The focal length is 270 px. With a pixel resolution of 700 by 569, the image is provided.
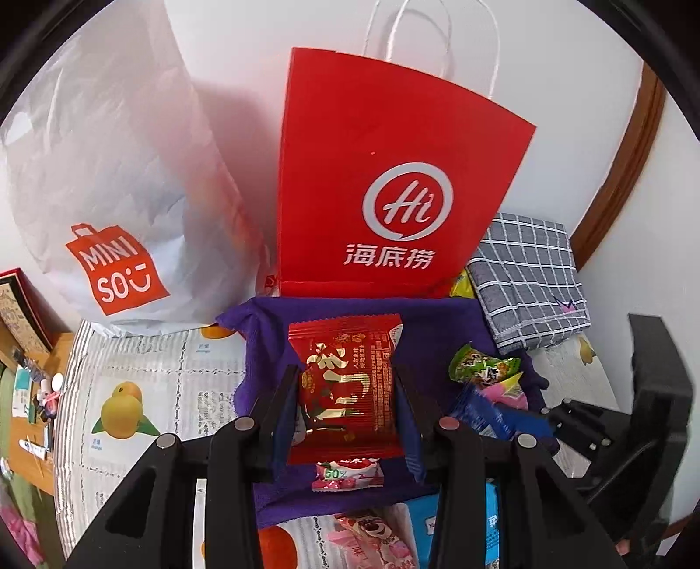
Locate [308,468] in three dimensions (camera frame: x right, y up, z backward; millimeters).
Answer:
(-30, -138, -195)

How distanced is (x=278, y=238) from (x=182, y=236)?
90mm

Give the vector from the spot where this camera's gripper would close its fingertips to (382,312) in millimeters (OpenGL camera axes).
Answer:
(44, 25, -180)

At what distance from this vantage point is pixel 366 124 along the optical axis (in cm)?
16.2

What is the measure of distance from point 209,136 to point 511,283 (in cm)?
40.9

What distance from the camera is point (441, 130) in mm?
169

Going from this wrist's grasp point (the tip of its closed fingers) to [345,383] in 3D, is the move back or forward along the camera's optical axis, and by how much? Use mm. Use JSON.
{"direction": "back", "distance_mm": 26}

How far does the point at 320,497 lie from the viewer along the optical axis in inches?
6.83

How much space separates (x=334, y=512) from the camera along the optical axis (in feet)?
0.528

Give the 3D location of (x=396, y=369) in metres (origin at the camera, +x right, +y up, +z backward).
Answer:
(0.022, -0.027, -0.110)

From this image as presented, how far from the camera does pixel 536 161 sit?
32.0 centimetres

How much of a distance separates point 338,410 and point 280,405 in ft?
0.082

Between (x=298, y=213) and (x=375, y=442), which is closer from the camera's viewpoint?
(x=375, y=442)

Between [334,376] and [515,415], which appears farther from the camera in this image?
[515,415]

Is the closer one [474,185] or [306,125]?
[306,125]

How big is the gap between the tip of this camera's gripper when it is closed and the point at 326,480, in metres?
0.125

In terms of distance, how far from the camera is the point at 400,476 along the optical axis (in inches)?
8.30

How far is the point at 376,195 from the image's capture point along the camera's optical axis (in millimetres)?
213

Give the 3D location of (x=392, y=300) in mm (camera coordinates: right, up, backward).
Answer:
(56, 5, -310)

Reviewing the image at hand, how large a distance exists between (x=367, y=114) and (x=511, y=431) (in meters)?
0.255

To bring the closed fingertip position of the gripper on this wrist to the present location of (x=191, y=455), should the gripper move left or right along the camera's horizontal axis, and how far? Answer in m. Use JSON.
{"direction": "left", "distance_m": 0.048}

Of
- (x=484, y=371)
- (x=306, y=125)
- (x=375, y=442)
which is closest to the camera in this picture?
(x=375, y=442)

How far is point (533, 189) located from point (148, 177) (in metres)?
0.543

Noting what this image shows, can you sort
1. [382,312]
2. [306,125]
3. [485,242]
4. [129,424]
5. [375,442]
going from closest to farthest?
[375,442] → [306,125] → [129,424] → [382,312] → [485,242]

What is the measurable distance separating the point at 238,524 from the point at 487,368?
11.12 inches

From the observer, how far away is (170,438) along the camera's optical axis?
0.211 feet

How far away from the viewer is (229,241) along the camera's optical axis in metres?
0.225
